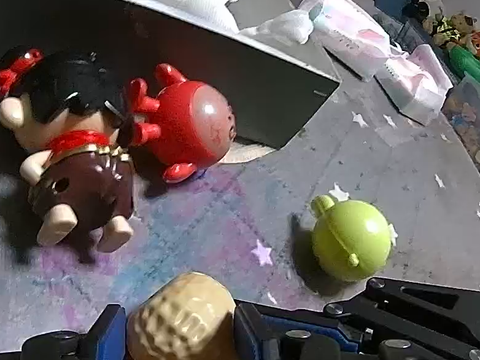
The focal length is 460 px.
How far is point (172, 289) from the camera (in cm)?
16.2
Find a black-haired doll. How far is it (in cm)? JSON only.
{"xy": [73, 155], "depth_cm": 16.9}
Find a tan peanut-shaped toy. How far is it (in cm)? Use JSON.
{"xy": [184, 330], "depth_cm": 14.9}
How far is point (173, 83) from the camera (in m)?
0.24
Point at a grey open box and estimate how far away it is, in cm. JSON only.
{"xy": [30, 20], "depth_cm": 20.8}
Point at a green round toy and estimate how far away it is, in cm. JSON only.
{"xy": [353, 238], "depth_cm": 24.5}
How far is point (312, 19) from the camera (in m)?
0.51
